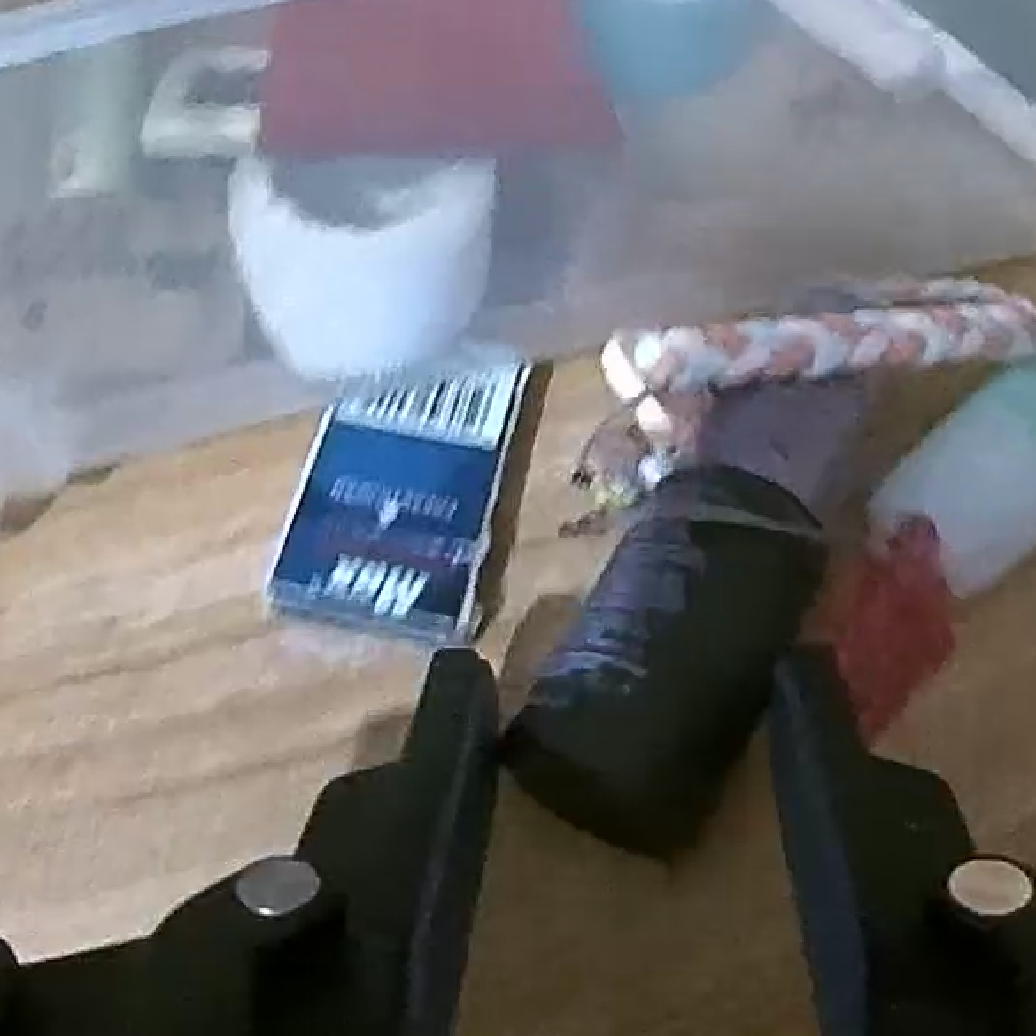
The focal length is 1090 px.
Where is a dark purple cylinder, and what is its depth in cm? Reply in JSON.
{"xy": [666, 682], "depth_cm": 11.9}
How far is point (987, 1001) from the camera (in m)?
0.069
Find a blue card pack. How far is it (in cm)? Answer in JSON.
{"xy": [401, 514], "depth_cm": 14.6}
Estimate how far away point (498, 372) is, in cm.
16.4
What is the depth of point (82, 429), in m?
0.136
